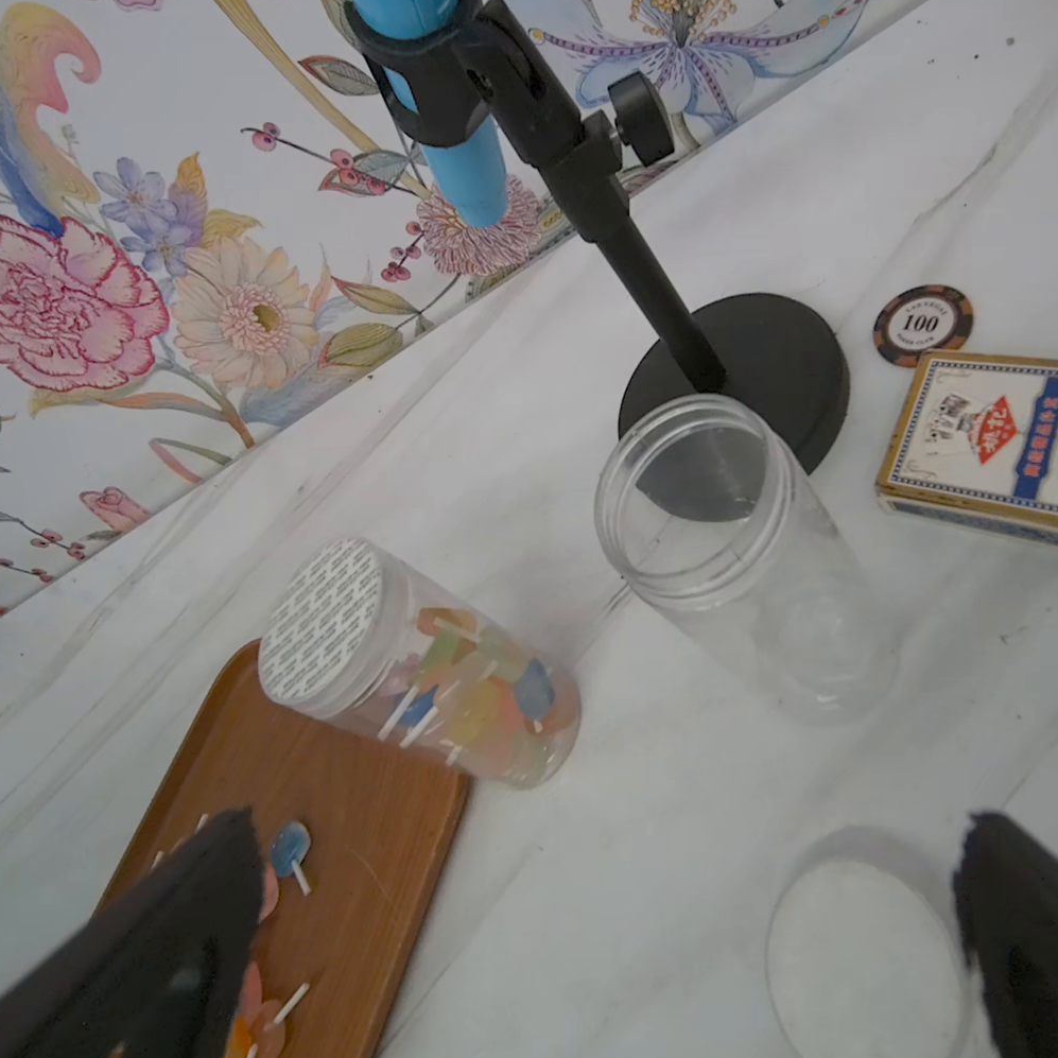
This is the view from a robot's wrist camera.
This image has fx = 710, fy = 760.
The span of the jar located at (x=381, y=657) along its longest direction is 12.3 cm.
The distance from the camera to the poker chip located at (x=925, y=321) is 30.4 cm.
